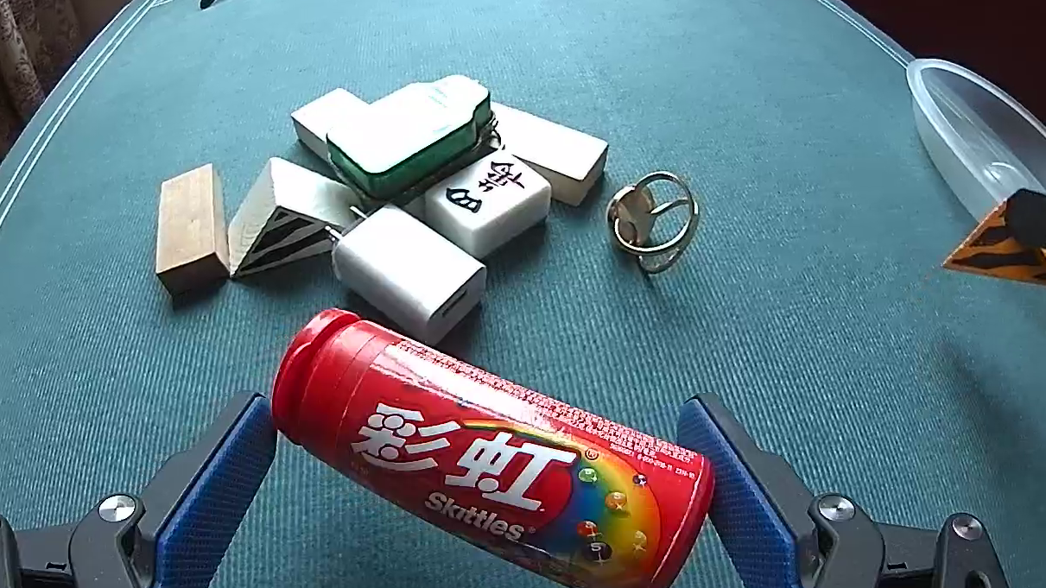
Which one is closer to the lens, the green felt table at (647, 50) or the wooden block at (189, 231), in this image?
the wooden block
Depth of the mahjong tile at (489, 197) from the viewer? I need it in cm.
19 cm
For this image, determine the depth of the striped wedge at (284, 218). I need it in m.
0.18 m
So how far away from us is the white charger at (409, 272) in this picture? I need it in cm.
17 cm
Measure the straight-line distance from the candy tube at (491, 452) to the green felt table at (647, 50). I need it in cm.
29 cm
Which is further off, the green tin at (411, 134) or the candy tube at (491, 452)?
the green tin
